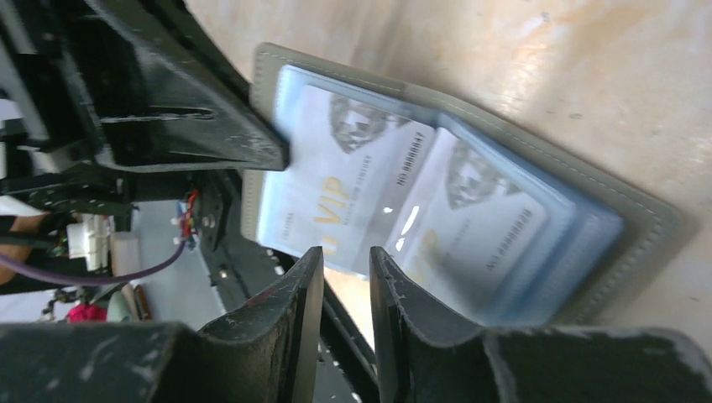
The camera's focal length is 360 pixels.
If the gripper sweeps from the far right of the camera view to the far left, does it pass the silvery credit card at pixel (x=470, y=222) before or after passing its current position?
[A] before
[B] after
A

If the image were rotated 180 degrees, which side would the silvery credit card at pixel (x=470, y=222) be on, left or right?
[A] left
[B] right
A

